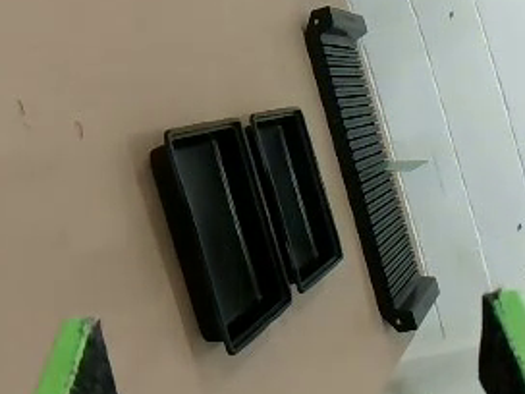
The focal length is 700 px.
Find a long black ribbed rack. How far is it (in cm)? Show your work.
Pixel: (404, 292)
Opposite edges: (329, 9), (416, 329)
Size in pixels = sqrt((416 - 329)^2 + (329 - 9)^2) = 332 px
True size ≈ 48.0 cm
Depth = focal length * true size / size in pixels = 700 * 48.0 / 332 = 101.2 cm
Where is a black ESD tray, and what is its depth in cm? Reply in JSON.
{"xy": [203, 167], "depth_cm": 63.6}
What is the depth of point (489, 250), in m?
2.055
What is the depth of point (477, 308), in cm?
207.4
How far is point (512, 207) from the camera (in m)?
2.023
